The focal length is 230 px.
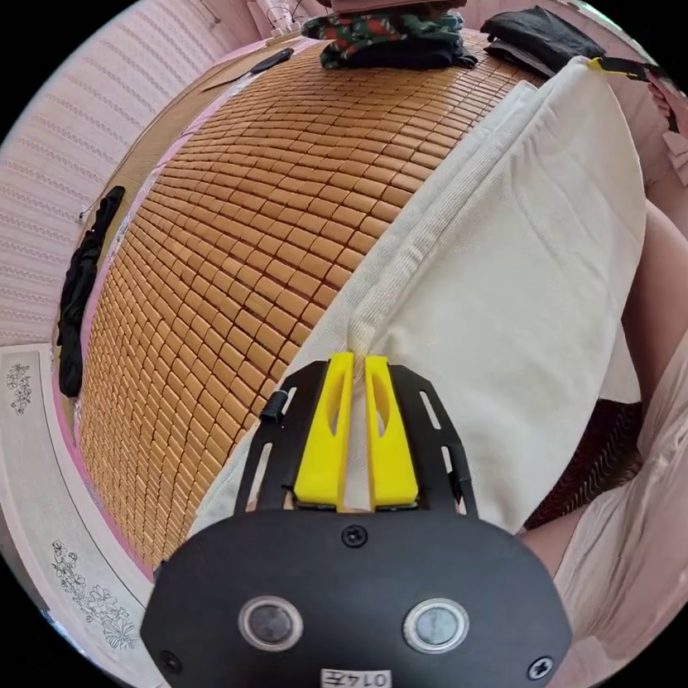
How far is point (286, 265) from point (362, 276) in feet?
0.35

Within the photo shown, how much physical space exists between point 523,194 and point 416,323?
183 millimetres

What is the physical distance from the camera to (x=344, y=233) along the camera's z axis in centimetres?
24.1

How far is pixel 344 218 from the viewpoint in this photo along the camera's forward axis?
244mm

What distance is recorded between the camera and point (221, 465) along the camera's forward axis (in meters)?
0.25

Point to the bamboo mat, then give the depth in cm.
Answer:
[237,221], 29.6 cm

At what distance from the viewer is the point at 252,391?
24.8cm

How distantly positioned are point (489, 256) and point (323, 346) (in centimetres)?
16.7

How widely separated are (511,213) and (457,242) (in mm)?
68

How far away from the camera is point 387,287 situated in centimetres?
18.0

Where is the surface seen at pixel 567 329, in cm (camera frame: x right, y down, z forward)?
(19.8, -1.6, 14.7)

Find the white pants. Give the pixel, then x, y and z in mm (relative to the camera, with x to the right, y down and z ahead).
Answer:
[502, 279], at (135, -57, 167)

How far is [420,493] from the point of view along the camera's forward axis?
0.06 meters

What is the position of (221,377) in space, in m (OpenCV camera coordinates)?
(-0.151, 0.040, 0.264)

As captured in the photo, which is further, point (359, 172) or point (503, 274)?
point (359, 172)

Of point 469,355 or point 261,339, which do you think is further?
point 261,339

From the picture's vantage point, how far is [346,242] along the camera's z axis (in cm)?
23.9

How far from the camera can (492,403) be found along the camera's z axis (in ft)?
0.54

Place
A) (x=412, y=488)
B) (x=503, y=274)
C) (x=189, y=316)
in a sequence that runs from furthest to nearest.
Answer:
(x=189, y=316)
(x=503, y=274)
(x=412, y=488)
